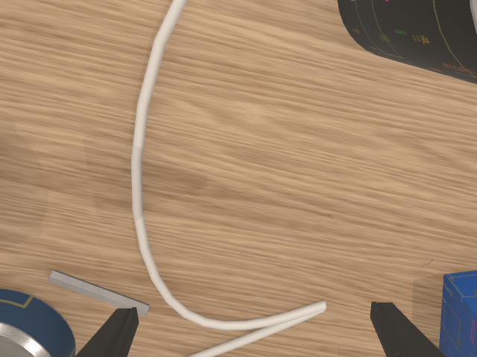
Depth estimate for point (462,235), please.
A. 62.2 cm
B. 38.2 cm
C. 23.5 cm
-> C.
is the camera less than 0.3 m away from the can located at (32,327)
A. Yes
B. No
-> A.
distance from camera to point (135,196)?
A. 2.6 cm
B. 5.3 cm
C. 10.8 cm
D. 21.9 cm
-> D.
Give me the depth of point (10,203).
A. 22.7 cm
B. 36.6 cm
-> A.
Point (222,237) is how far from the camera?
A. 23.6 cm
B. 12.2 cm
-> A.
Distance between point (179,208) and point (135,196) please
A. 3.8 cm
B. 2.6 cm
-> B.
